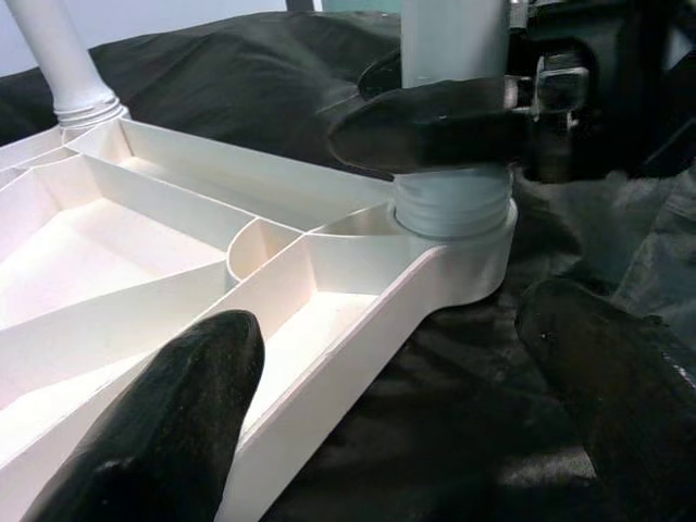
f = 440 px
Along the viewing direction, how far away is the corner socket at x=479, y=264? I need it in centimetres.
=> 17.5 cm
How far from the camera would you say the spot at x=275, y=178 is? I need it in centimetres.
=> 25.0 cm
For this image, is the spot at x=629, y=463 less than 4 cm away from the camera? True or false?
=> false
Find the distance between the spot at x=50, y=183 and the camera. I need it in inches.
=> 11.0 in
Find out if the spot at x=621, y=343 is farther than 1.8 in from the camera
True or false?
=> true
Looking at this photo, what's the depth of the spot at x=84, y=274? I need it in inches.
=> 9.1 in
